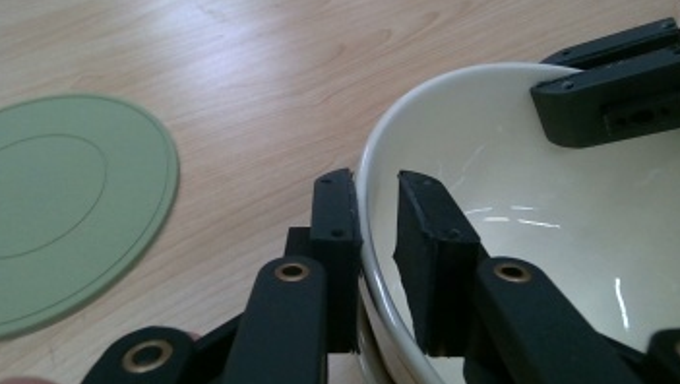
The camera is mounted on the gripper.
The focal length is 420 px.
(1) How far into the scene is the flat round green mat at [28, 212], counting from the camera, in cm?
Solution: 22.1 centimetres.
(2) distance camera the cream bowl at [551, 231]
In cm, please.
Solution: I'd estimate 16.7 centimetres.
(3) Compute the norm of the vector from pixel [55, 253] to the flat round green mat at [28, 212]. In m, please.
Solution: 0.034 metres
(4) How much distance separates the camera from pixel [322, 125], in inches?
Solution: 10.6 inches, roughly.
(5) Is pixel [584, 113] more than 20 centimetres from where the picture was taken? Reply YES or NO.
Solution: NO
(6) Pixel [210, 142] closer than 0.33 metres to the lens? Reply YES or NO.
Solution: YES
